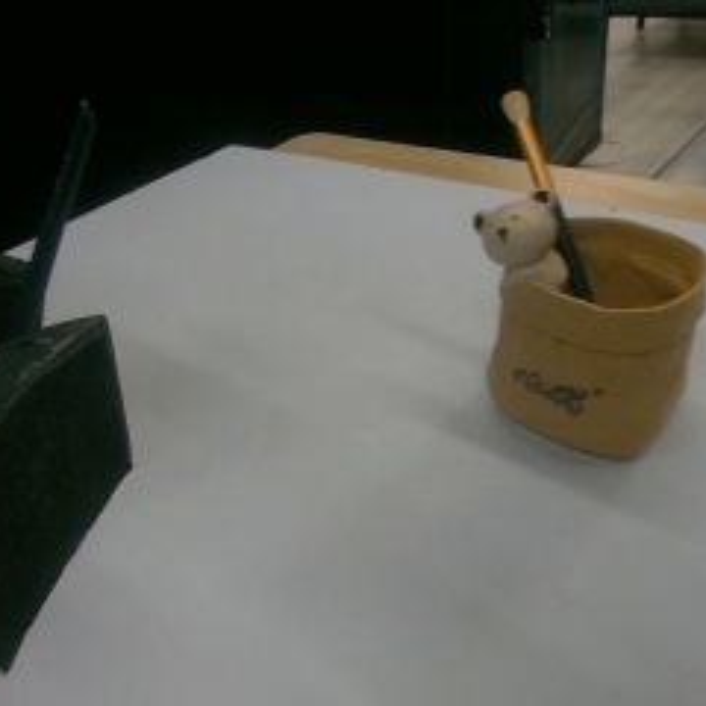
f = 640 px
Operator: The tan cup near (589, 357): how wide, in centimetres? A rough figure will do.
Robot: 7
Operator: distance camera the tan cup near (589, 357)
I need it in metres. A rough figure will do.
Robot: 0.24
